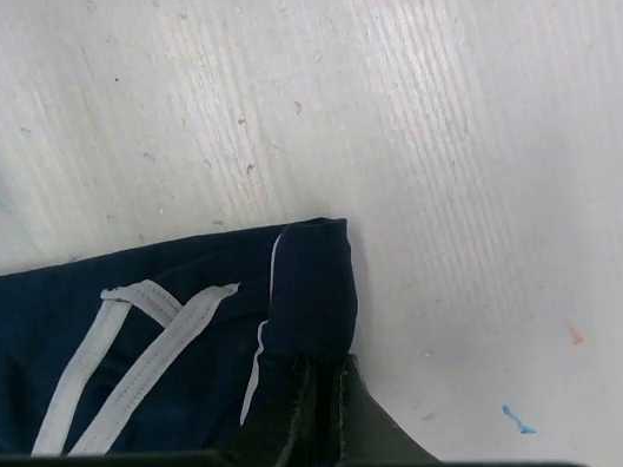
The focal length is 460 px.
The sideways correction needed to align the end effector with the dark fabric @ (35, 315) is 94 millimeters left.
The forward offset of the dark fabric @ (35, 315) from the gripper's fingertips along the gripper's pointing direction is 9 millimeters.
